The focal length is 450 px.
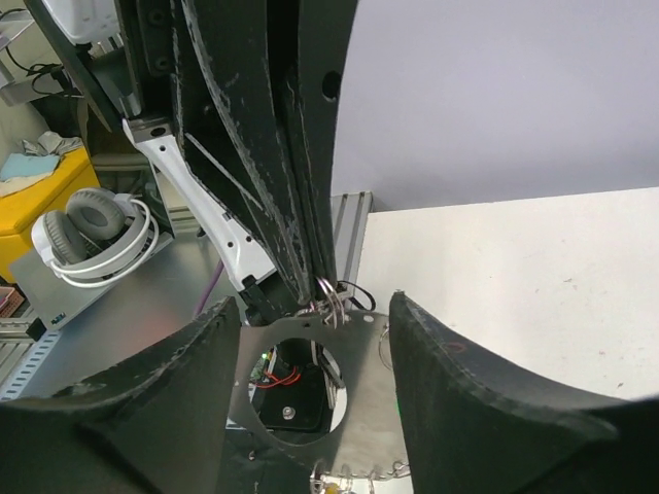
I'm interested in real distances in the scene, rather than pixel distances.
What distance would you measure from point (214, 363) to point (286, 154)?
7.0 centimetres

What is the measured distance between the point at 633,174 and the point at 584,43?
0.720 feet

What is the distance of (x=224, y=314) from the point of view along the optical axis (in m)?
0.122

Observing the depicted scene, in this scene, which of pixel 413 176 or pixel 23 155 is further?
pixel 23 155

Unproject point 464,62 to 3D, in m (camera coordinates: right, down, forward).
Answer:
(0.179, -0.245, 0.593)

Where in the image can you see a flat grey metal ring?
[365,407]

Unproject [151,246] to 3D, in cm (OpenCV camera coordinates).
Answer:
(-29.8, -0.1, 73.4)

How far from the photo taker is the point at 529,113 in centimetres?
62.5

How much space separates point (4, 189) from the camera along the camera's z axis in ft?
7.396

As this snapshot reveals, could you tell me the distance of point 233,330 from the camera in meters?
0.134

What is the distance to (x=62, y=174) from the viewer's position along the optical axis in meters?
2.259

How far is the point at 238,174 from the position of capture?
16.2cm

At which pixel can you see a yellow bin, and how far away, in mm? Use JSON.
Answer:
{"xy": [14, 216], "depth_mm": 2063}

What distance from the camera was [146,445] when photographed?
67 mm

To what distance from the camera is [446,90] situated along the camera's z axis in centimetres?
62.2

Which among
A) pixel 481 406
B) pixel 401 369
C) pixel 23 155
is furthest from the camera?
pixel 23 155

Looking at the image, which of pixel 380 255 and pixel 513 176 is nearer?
pixel 380 255

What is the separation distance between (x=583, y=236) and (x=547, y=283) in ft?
0.304

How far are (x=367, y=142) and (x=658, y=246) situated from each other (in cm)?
40.1
